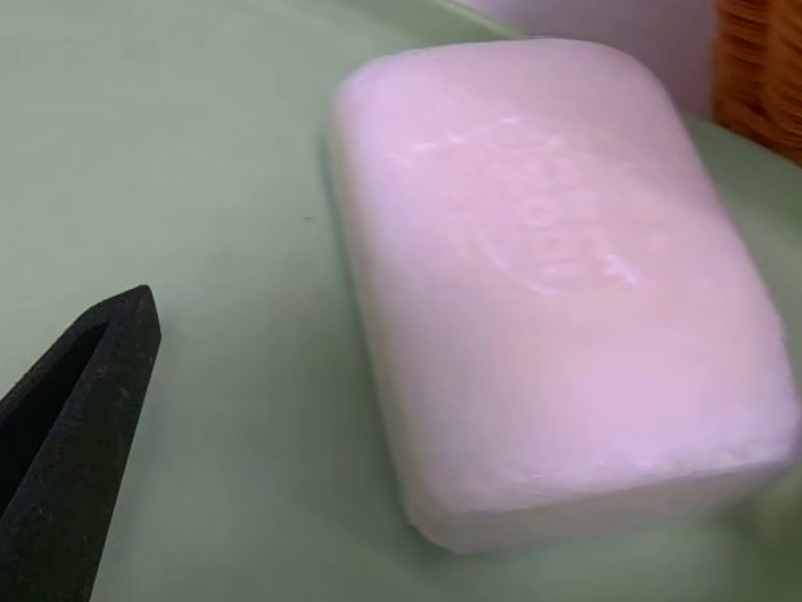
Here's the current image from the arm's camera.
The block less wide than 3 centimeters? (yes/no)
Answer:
no
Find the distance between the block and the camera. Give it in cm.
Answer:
12.6 centimeters or so.
